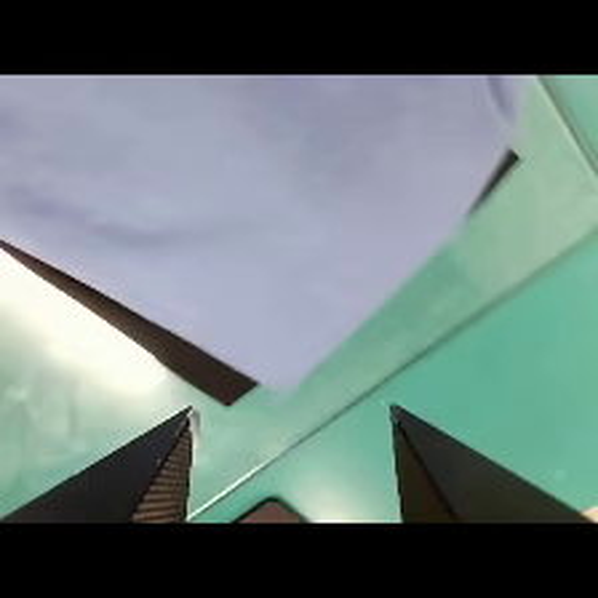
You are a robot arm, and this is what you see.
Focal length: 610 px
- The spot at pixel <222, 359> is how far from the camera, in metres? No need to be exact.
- around 0.38 metres
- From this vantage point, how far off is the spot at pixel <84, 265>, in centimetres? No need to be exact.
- around 34 centimetres
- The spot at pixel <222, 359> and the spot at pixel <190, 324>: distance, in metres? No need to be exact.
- around 0.03 metres
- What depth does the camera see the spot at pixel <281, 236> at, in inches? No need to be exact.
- around 14 inches
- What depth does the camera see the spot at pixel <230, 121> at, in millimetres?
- around 319 millimetres
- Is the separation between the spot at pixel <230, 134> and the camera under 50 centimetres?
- yes
